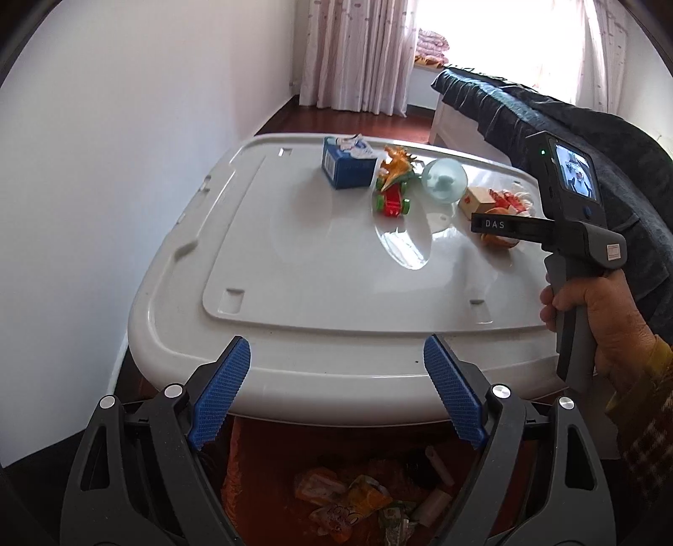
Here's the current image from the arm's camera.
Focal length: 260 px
What's the depth to the spot at pixel x=144, y=335? Tell me briefly. Answer: About 0.169m.
How much larger is the depth of the reddish bin located at x=248, y=454 than that of the spot at pixel x=445, y=381? Tell me briefly. Answer: 0.117m farther.
